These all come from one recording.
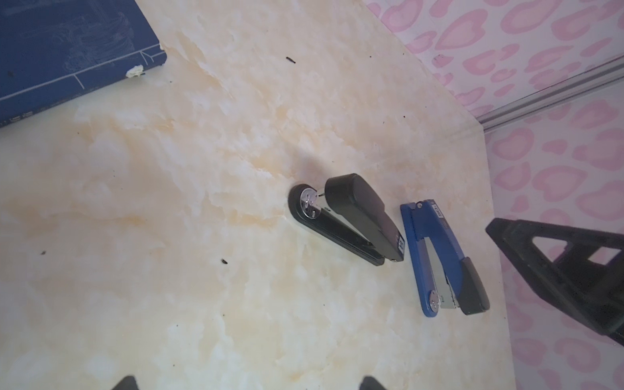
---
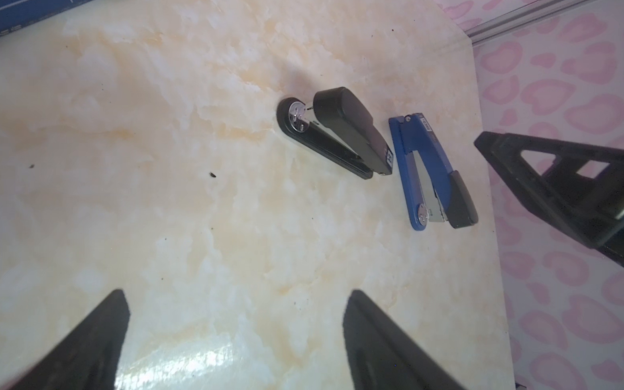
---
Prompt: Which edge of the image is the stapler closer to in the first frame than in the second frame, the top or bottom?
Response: bottom

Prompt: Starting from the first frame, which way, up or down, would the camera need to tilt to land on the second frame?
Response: down

